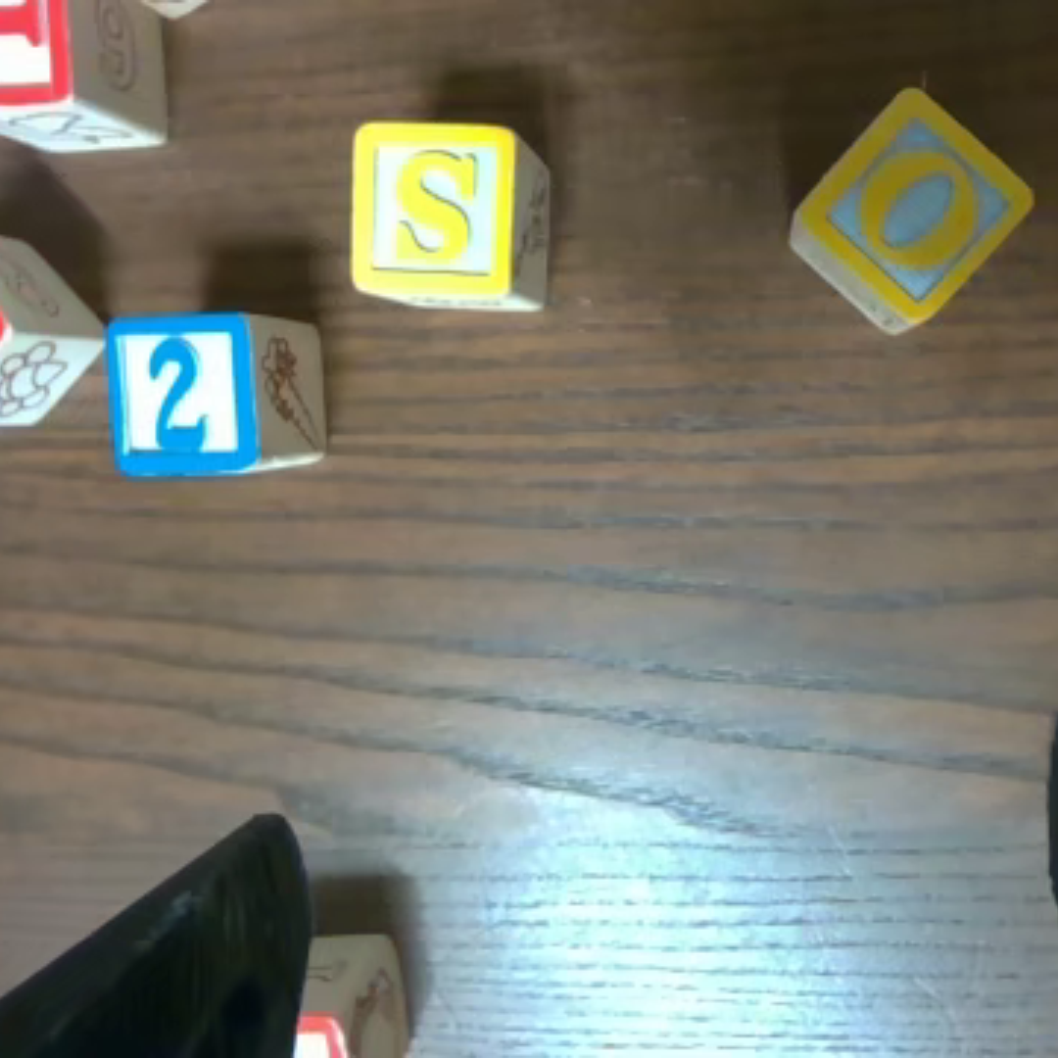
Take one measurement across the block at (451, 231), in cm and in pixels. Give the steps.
Actual size: about 3.2 cm
Endpoints: (451, 124), (451, 307)
Apparent size = 307 - 124 = 183 px
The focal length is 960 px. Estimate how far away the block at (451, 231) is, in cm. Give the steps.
Depth = focal length * actual size / apparent size = 960 * 3.2 / 183 = 16.8 cm
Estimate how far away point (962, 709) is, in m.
0.202
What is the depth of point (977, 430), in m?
0.195
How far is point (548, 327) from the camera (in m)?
0.202
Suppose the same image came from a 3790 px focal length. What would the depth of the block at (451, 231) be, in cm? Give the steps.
Depth = focal length * actual size / apparent size = 3790 * 3.2 / 183 = 66.3 cm
